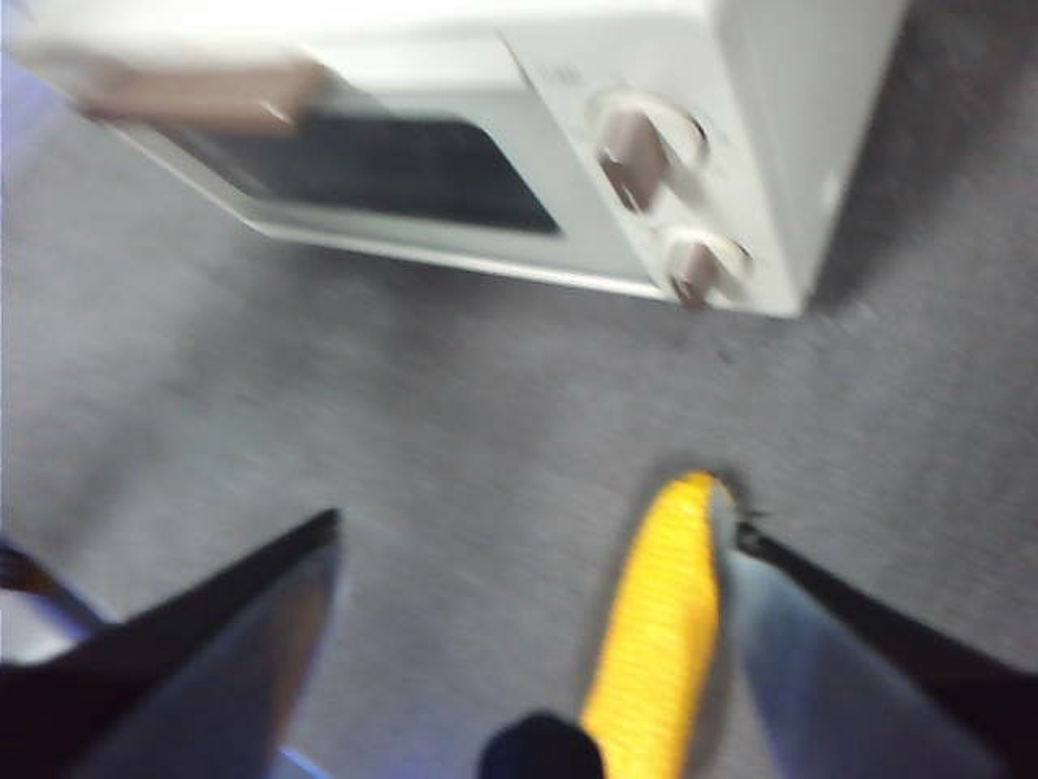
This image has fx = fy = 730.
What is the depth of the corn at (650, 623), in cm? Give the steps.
Actual span ≈ 4.6 cm
Endpoints: (610, 612), (719, 643)
Span in pixels = √((719 − 610)² + (643 − 612)²) = 113 px
Depth = focal length × actual span / span in pixels = 730 × 4.6 / 113 = 29.7 cm
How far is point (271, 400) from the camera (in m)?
0.465
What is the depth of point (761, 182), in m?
0.231
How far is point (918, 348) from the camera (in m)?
0.314
